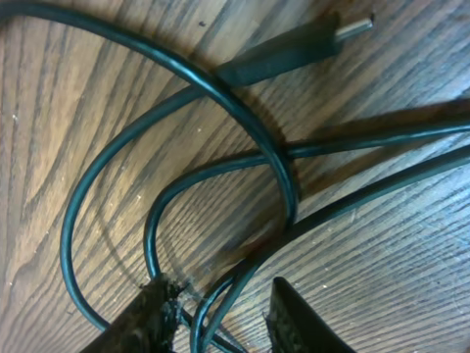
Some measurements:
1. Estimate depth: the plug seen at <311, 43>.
6.7 cm
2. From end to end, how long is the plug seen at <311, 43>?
3.6 cm
